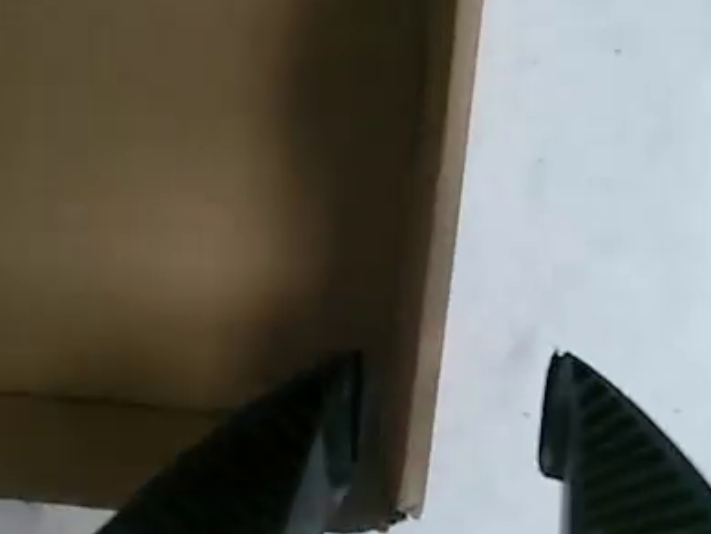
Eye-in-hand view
What is the distance between the camera and the spot at (159, 341)? No need to be exact.
Answer: Looks like 19 centimetres.
How far does the camera sit from the spot at (540, 132)? No need to be exact.
Answer: I'd estimate 20 centimetres.
Pick the nearer of the spot at (318, 381) and the spot at (278, 42).
Answer: The spot at (318, 381), by the look of it.
Between the spot at (624, 427) and the spot at (289, 130), which is nearer the lens?
Answer: The spot at (624, 427) is closest.
Would you say the spot at (95, 220) lies more than 30 centimetres from where the camera is?
Answer: No
Length of the straight line joining the spot at (624, 427) and the spot at (318, 381)? No need to be exact.
Answer: Best guess: 5 centimetres.
